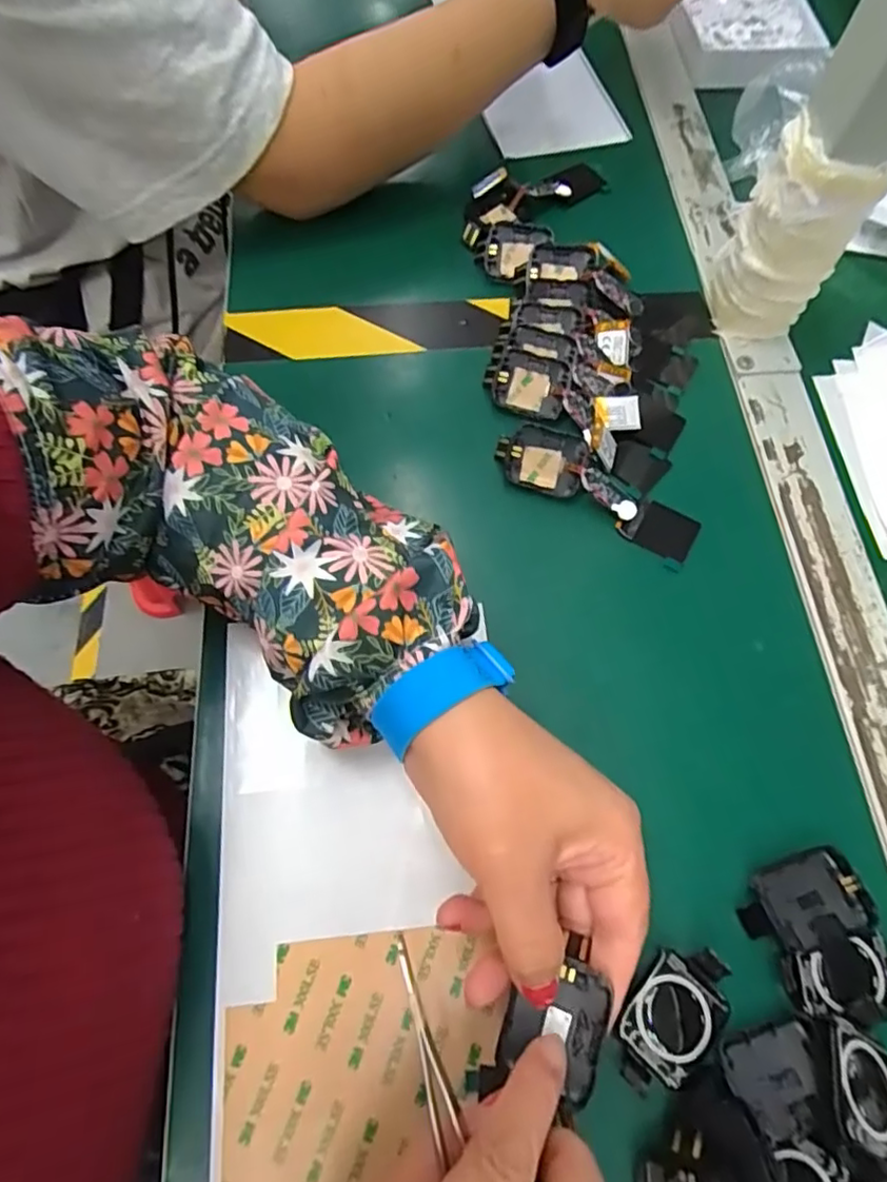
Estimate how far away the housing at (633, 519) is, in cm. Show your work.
Opposite edges: (499, 440), (697, 537)
True size ≈ 11.6 cm
Apparent size = sqrt((697 - 499)^2 + (537 - 440)^2) = 220 px
Focal length ≈ 620 px
Distance from the camera = focal length * true size / apparent size = 620 * 11.6 / 220 = 32.7 cm
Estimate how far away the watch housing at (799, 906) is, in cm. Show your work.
Opposite edges: (741, 925), (866, 888)
True size ≈ 5.4 cm
Apparent size = sqrt((866 - 741)^2 + (925 - 888)^2) = 130 px
Distance from the camera = focal length * true size / apparent size = 620 * 5.4 / 130 = 25.8 cm
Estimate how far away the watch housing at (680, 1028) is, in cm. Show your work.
Opposite edges: (711, 951), (637, 1085)
True size ≈ 5.9 cm
Apparent size = sqrt((711 - 637)^2 + (1085 - 951)^2) = 153 px
Distance from the camera = focal length * true size / apparent size = 620 * 5.9 / 153 = 23.9 cm
